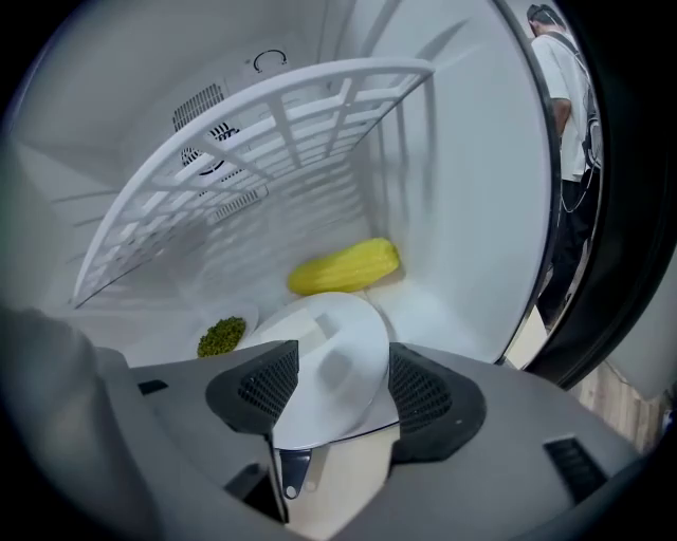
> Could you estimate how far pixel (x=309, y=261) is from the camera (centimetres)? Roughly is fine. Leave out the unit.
22
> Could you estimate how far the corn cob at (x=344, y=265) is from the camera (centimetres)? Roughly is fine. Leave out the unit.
18
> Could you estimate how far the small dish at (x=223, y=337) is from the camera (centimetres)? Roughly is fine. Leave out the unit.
18
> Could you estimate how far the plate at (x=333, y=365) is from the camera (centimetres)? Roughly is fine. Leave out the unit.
12
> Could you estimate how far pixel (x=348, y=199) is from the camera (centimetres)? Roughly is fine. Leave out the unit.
21
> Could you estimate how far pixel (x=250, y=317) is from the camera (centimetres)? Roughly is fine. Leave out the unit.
21
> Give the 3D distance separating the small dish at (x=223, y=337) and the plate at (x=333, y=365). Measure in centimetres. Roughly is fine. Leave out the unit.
16
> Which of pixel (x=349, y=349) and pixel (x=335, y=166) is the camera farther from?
pixel (x=335, y=166)
